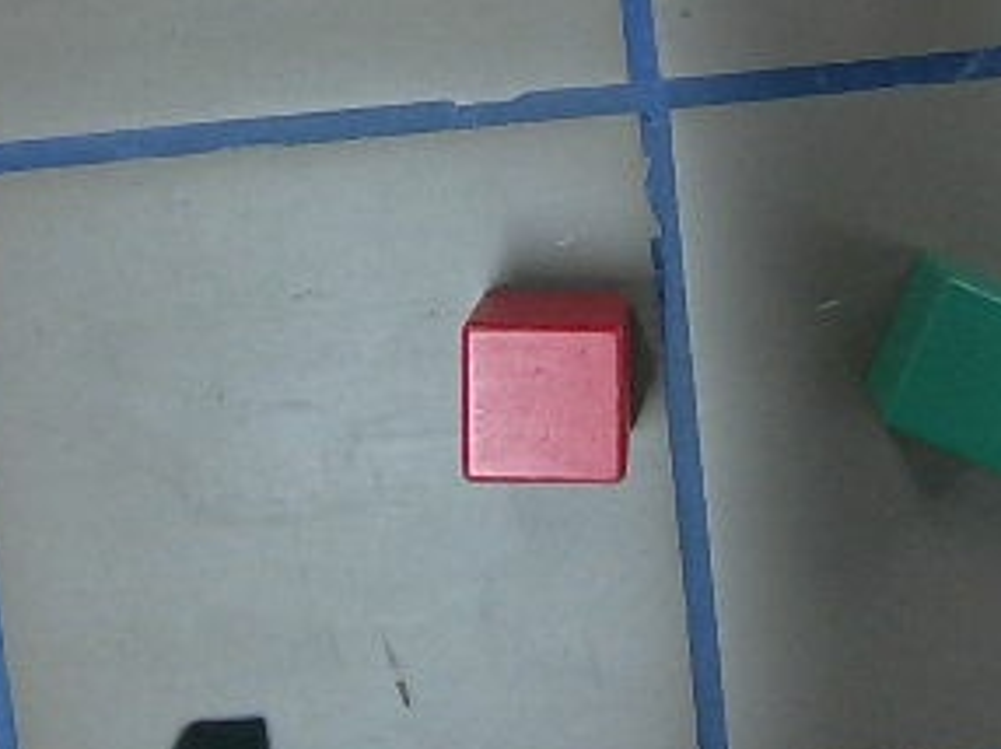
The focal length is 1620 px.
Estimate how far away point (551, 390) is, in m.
0.48
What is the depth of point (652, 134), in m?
0.53
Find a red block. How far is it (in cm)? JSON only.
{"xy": [544, 351], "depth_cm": 48.0}
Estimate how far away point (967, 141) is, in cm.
52.4
